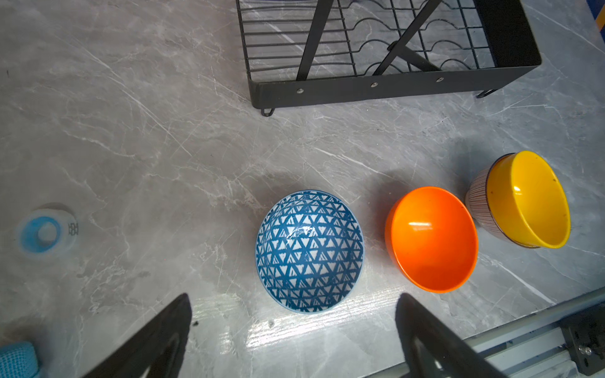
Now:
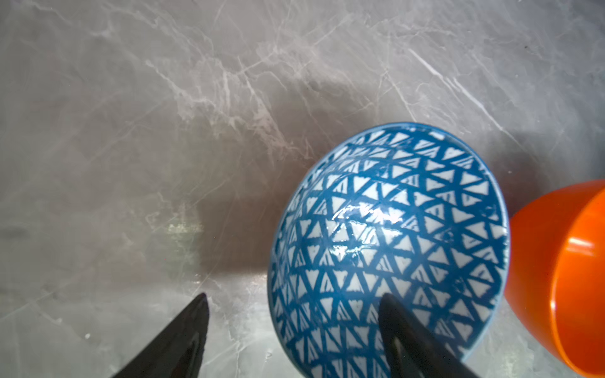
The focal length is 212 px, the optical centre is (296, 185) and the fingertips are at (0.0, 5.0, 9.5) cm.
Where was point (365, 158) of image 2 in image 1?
[295, 205]
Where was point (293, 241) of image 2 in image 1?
[269, 251]
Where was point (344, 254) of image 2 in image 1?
[300, 255]
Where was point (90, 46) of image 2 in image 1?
[171, 184]
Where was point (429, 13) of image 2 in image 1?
[320, 129]
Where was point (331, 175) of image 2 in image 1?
[282, 216]
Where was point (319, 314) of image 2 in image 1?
[287, 284]
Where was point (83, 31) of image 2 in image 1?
[168, 180]
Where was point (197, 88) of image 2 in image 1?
[217, 190]
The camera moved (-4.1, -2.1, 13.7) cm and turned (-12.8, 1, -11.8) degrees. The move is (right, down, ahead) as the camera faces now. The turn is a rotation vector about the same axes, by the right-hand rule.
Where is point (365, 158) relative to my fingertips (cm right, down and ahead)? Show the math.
Match in image 1: (295, 205)
Lens distortion: small
With the camera's turn undone = (295, 205) rotated by (12.8, -1, 11.8) degrees = (292, 157)
Disparity in x = 292 − 365 = -73 px
Pixels from centre = 292 − 296 = -4 px
Depth = (focal length × move right − pixels from centre × move ahead) ÷ disparity = (212 × (-4.1) − (-4) × 13.7) ÷ (-73) = (-869.2 − (-54.8)) ÷ (-73) = -814.4 ÷ (-73) = 11.2 cm
Right of the camera = (x − centre x) × depth ÷ focal length = (365 − 296) × 11.2 ÷ 212 = 3.6 cm
Down from the camera = (y − centre y) × depth ÷ focal length = (158 − 185) × 11.2 ÷ 212 = -1.4 cm
Offset = (right, down, depth) − fingertips = (3.6, -1.4, 11.2) − (0.0, 5.0, 9.5) = (3.6, -6.4, 1.7) cm
Between the fingers? no
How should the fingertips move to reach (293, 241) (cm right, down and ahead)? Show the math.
Match in image 1: (269, 251)
Lens distortion: small, but non-square pixels can throw off triangulation
Depth by eye ≈ 11.1 cm
Right of the camera = (x − centre x) × depth ÷ focal length = (293 − 296) × 11.1 ÷ 212 = -0.2 cm
Down from the camera = (y − centre y) × depth ÷ focal length = (241 − 185) × 11.1 ÷ 212 = 2.9 cm
Offset = (right, down, depth) − fingertips = (-0.2, 2.9, 11.1) − (0.0, 5.0, 9.5) = (-0.2, -2.1, 1.6) cm
Between the fingers? no
